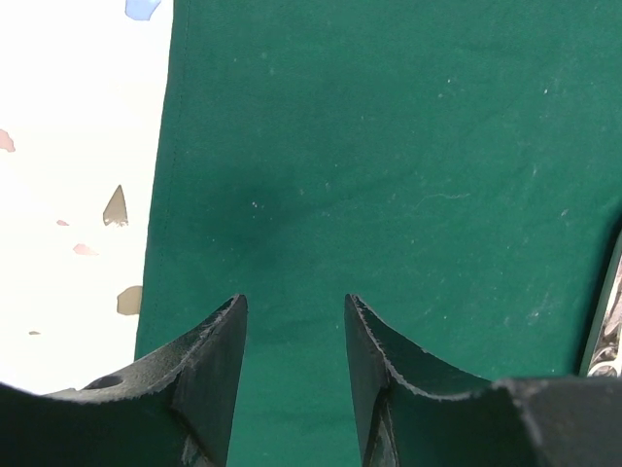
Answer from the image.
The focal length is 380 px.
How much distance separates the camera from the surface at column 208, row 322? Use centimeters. It's roughly 11.1 centimeters from the lens.
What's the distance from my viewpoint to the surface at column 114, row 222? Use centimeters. Estimated at 17.5 centimeters.
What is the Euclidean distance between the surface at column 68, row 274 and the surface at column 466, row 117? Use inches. Straight line: 8.3 inches.
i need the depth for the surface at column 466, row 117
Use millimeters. I'd estimate 193 millimeters.
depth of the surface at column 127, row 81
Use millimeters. Looks like 158 millimeters.
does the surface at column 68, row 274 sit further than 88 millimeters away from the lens yep
